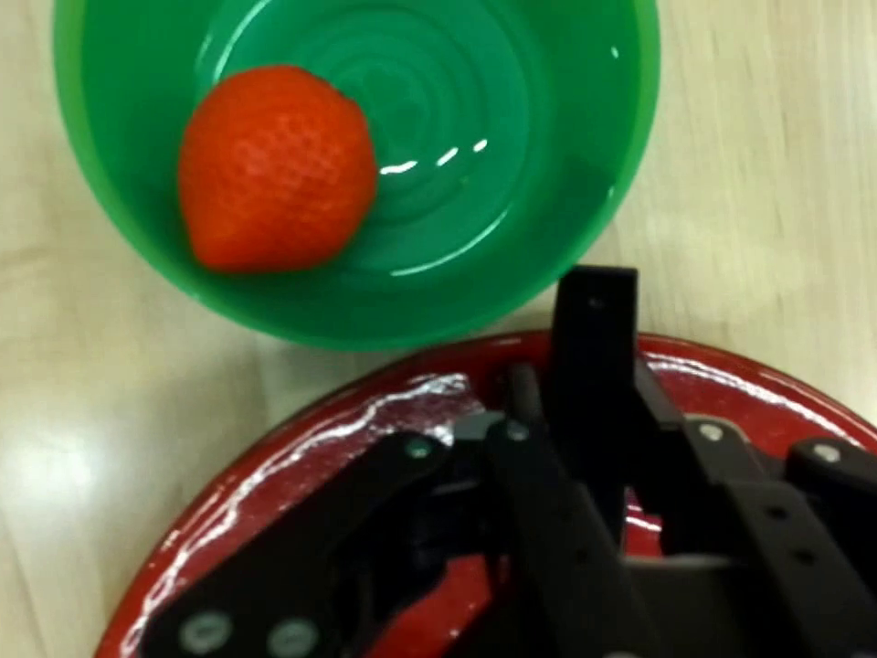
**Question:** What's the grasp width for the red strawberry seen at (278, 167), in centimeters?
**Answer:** 4.3 cm

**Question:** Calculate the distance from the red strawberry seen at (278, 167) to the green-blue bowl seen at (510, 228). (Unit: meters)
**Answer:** 0.067 m

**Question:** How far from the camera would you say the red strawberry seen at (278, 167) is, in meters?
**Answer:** 0.137 m

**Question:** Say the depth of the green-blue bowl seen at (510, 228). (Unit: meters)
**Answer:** 0.181 m

